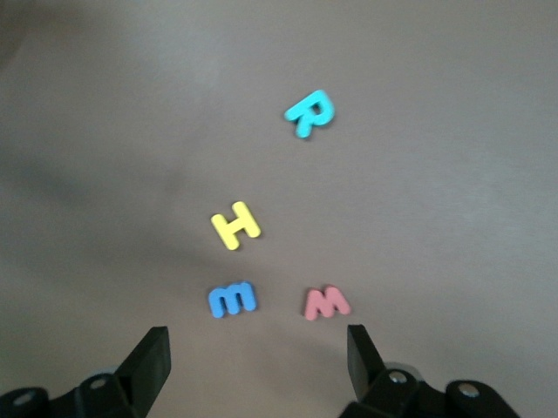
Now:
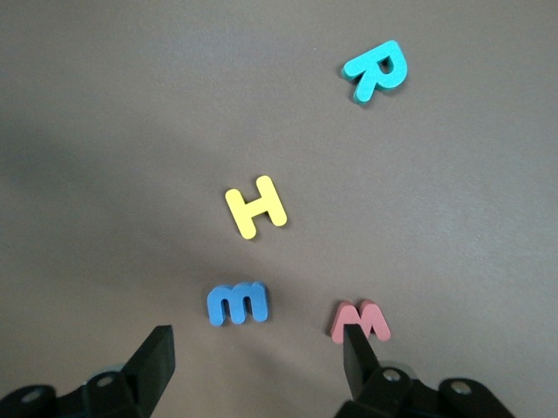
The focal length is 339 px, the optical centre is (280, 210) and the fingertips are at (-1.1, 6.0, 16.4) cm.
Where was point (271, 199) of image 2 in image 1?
[246, 218]
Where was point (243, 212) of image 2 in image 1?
[226, 230]
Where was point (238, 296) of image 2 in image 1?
[231, 293]
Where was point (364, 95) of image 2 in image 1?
[305, 132]
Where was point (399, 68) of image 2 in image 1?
[328, 109]
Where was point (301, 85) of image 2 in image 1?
[256, 130]
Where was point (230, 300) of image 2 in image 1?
[226, 297]
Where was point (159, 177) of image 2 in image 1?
[156, 206]
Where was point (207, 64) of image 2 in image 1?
[182, 119]
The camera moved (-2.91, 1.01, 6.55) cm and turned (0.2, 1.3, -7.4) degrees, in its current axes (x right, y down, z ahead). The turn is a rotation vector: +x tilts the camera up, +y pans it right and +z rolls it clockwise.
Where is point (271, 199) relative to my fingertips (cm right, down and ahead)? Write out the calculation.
In image 1: (246, 218)
Lens distortion: small
Corrected for the turn = (246, 218) rotated by (-0.2, -1.3, 7.4) degrees = (237, 214)
Shift in x = 237 - 271 = -34 px
Pixels from centre = 237 - 280 = -43 px
Depth = (focal length * move right - pixels from centre * move ahead) / shift = (339 * (-2.91) - (-43) * 6.55) / (-34) = (-986.49 - (-281.65)) / (-34) = -704.84 / (-34) = 20.7 cm
Right of the camera = (x - centre x) * depth / focal length = (271 - 280) * 20.7 / 339 = -0.5 cm
Down from the camera = (y - centre y) * depth / focal length = (199 - 210) * 20.7 / 339 = -0.7 cm
Offset = (right, down, depth) - fingertips = (-0.5, -0.7, 20.7) - (-1.1, 6.0, 16.4) = (0.6, -6.7, 4.3) cm
Between the fingers? no
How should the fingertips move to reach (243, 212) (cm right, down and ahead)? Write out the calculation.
In image 1: (226, 230)
Lens distortion: small
Corrected for the turn = (226, 230) rotated by (-0.2, -1.3, 7.4) degrees = (216, 224)
Shift in x = 216 - 243 = -27 px
Pixels from centre = 216 - 280 = -64 px
Depth = (focal length * move right - pixels from centre * move ahead) / shift = (339 * (-2.91) - (-64) * 6.55) / (-27) = (-986.49 - (-419.2)) / (-27) = -567.29 / (-27) = 21.0 cm
Right of the camera = (x - centre x) * depth / focal length = (243 - 280) * 21.0 / 339 = -2.3 cm
Down from the camera = (y - centre y) * depth / focal length = (212 - 210) * 21.0 / 339 = 0.1 cm
Offset = (right, down, depth) - fingertips = (-2.3, 0.1, 21.0) - (-1.1, 6.0, 16.4) = (-1.2, -5.9, 4.6) cm
Between the fingers? no
